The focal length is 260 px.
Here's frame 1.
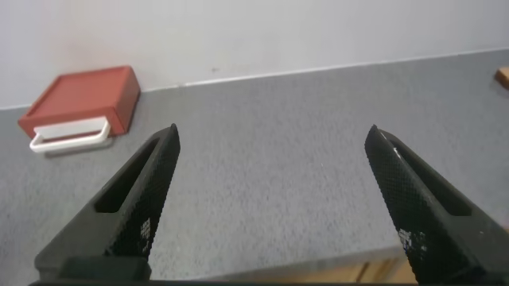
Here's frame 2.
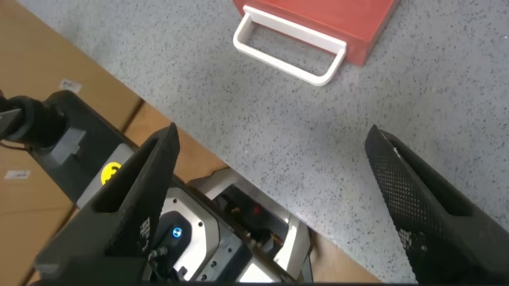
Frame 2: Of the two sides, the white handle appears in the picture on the right.
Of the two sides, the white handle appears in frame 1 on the left.
